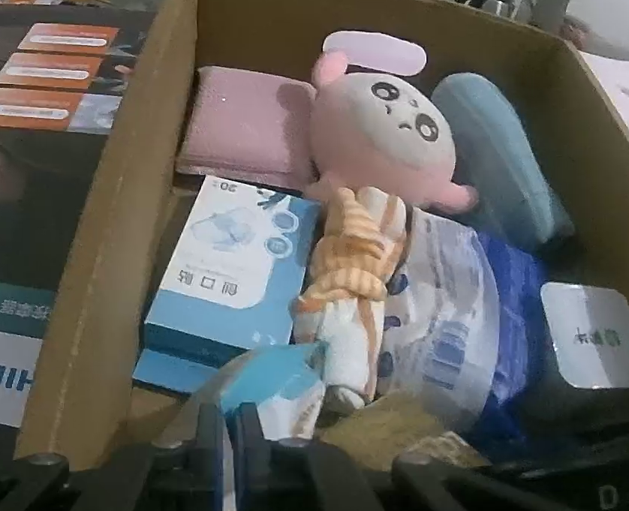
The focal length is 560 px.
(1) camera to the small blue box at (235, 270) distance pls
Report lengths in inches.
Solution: 11.4
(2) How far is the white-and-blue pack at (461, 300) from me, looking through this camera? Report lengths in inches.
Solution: 11.1
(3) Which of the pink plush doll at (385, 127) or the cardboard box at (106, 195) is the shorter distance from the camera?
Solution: cardboard box
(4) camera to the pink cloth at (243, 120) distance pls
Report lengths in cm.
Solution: 35.7
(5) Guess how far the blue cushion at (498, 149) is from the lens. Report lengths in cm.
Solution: 34.8
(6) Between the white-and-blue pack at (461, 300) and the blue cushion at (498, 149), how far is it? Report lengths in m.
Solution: 0.120
